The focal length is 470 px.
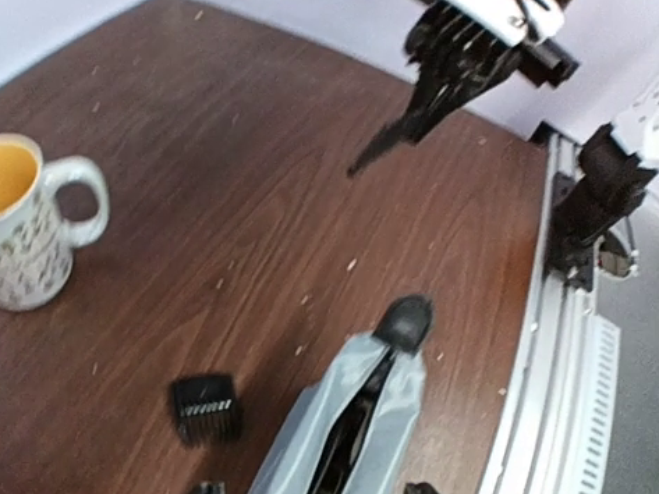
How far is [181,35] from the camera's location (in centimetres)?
63.2

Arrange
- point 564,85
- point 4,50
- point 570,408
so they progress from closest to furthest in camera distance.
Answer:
point 570,408 < point 4,50 < point 564,85

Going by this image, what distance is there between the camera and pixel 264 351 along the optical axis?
0.37 m

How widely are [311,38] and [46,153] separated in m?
0.44

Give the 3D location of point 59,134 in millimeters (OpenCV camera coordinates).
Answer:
(-307, -132, 465)

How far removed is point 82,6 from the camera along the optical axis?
0.60 meters

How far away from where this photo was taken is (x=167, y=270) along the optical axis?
396mm

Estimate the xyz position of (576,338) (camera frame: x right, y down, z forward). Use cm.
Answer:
(26.3, 9.5, 44.7)

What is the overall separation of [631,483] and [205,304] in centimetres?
44.5

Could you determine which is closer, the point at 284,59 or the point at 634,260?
the point at 634,260

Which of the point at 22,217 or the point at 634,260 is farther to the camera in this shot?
the point at 634,260

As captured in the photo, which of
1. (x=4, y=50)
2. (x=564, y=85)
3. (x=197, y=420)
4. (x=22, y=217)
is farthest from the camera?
(x=564, y=85)

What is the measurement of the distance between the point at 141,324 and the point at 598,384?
17.52 inches

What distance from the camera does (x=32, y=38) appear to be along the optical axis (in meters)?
0.54

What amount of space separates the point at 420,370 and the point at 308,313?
0.14 m

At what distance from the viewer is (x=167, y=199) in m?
0.44

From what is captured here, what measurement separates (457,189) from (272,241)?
0.24 m

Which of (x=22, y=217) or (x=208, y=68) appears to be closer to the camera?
(x=22, y=217)

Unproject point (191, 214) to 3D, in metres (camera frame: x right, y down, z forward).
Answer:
(-0.132, -0.031, 0.437)

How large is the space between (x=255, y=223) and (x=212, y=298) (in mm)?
93

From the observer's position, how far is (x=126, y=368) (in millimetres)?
335

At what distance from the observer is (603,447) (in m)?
0.38

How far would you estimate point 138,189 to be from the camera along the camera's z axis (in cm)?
44.1
